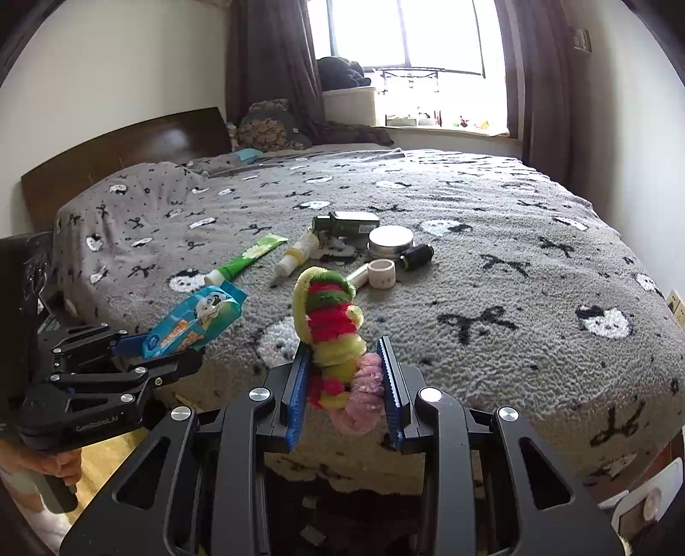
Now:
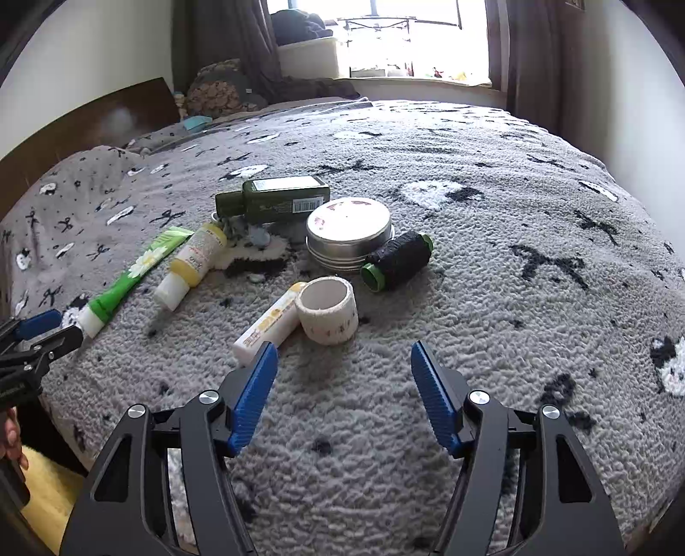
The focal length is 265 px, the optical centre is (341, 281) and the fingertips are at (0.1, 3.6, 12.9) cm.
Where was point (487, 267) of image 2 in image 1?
[463, 263]
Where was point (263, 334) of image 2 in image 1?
[353, 281]
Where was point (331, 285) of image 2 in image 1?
[384, 262]
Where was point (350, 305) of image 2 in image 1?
[393, 270]
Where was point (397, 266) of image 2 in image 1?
[415, 259]
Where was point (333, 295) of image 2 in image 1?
[385, 265]
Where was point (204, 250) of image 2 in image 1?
[308, 246]
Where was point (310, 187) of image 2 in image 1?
[368, 220]
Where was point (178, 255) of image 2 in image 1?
[293, 246]
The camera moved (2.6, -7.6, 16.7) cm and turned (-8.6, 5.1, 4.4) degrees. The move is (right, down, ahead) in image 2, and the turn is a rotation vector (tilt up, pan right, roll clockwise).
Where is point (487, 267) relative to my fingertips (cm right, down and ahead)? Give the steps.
Same point in image 1: (463, 263)
Lens distortion: large, but it has little effect on this depth
Corrected for the turn = (463, 263) rotated by (8.6, -5.1, -4.4) degrees = (435, 215)
Disparity in x = 435 − 487 = -52 px
Pixels from centre = 435 − 341 = 94 px
Depth = (focal length × move right − pixels from centre × move ahead) ÷ disparity = (265 × 2.6 − 94 × 16.7) ÷ (-52) = (689 − 1569.8) ÷ (-52) = -880.8 ÷ (-52) = 16.9 cm
Right of the camera ≈ 10.5 cm
Down from the camera ≈ -1.0 cm
Offset = (right, down, depth) − fingertips = (10.5, -1.0, 16.9) − (0.1, 3.6, 12.9) = (10.4, -4.6, 4.0) cm
Would closing now pinch that exact spot? no
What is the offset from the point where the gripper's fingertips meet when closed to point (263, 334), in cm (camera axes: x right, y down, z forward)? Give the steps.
Same point in image 1: (353, 281)
Lens distortion: small
Corrected for the turn = (353, 281) rotated by (8.6, -5.1, -4.4) degrees = (328, 241)
Disparity in y = 241 − 334 = -93 px
Pixels from centre = 241 − 281 = -40 px
Depth = (focal length × move down − pixels from centre × move ahead) ÷ disparity = (265 × (-7.6) − (-40) × 16.7) ÷ (-93) = (-2014 − (-668)) ÷ (-93) = -1346 ÷ (-93) = 14.5 cm
Right of the camera ≈ -4.4 cm
Down from the camera ≈ 3.0 cm
Offset = (right, down, depth) − fingertips = (-4.4, 3.0, 14.5) − (0.1, 3.6, 12.9) = (-4.5, -0.6, 1.6) cm
Would closing now pinch that exact spot? no
